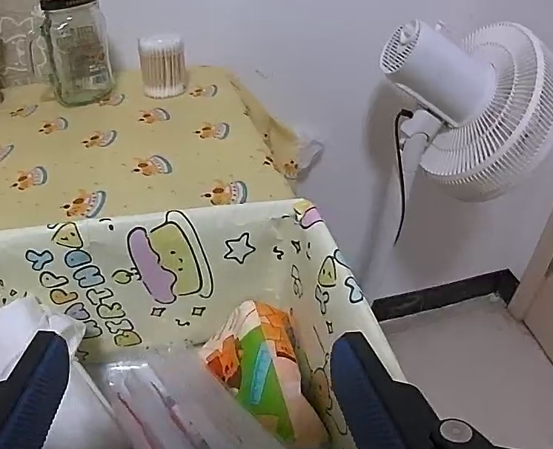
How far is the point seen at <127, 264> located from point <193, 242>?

approximately 3.0 cm

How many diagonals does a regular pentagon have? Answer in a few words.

Five diagonals

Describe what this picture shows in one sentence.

A gripper's dark fingers reach over a pale bin with cartoon prints that holds a colorful package and some plastic packaging, with a yellow patterned cloth, a glass jar, a container of cotton swabs and a white fan beyond it.

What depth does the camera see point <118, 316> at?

approximately 20.0 cm

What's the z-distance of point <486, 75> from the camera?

approximately 59.1 cm

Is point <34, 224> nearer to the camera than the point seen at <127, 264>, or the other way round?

the point seen at <127, 264>

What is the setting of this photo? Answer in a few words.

Indoors, in a room

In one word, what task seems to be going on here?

Picking

